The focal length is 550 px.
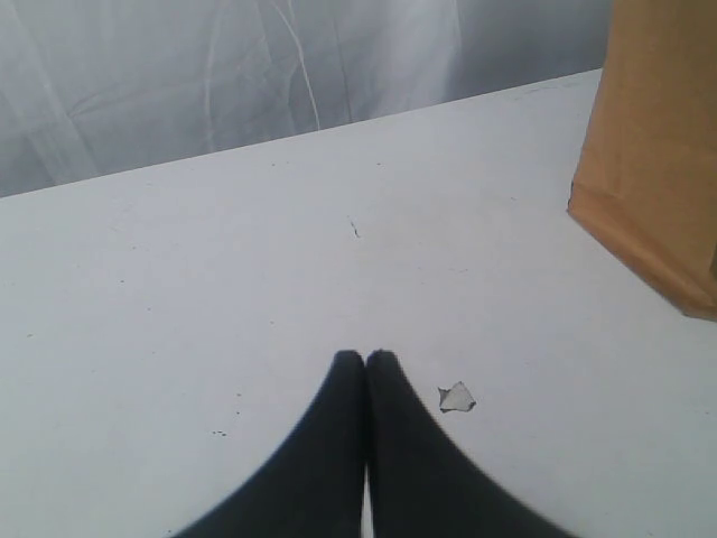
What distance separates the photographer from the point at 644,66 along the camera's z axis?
0.998 ft

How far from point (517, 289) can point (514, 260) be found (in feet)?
0.118

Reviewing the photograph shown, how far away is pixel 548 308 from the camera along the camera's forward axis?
0.378 metres

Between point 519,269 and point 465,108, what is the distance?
0.344m

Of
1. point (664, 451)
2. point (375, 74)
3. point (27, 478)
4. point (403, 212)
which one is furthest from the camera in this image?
point (375, 74)

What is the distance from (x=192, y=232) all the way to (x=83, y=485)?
0.271 metres

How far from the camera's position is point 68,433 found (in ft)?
1.144

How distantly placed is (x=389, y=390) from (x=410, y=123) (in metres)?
0.620

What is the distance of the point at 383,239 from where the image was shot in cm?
47.9

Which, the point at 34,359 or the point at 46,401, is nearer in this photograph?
the point at 46,401

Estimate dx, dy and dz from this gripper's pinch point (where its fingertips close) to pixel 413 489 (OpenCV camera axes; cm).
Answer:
(0.5, -0.2, -5.1)

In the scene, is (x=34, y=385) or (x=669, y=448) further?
(x=34, y=385)

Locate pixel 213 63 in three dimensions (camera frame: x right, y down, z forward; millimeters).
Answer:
(-192, -241, 739)

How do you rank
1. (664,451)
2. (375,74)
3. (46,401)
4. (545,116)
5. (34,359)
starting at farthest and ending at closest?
1. (375,74)
2. (545,116)
3. (34,359)
4. (46,401)
5. (664,451)

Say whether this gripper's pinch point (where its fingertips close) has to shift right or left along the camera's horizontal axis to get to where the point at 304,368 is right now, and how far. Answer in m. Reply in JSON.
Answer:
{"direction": "left", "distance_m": 0.037}

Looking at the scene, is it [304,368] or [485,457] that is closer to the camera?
[485,457]

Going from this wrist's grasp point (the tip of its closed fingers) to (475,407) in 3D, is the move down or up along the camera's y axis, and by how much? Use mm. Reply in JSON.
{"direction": "down", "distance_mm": 62}

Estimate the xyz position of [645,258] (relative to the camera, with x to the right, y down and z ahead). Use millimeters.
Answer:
(201, 10, 389)

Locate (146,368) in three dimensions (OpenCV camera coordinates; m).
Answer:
(-0.148, 0.087, 0.388)

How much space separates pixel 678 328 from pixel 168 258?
16.02 inches

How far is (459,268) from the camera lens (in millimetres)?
429

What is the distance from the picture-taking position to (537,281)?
40.3 cm

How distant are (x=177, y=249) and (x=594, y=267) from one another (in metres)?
0.359

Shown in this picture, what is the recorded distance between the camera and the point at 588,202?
43.1 centimetres

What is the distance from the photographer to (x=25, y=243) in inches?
22.47

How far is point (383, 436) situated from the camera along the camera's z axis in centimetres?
8.3

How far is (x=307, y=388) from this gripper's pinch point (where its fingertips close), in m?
0.240
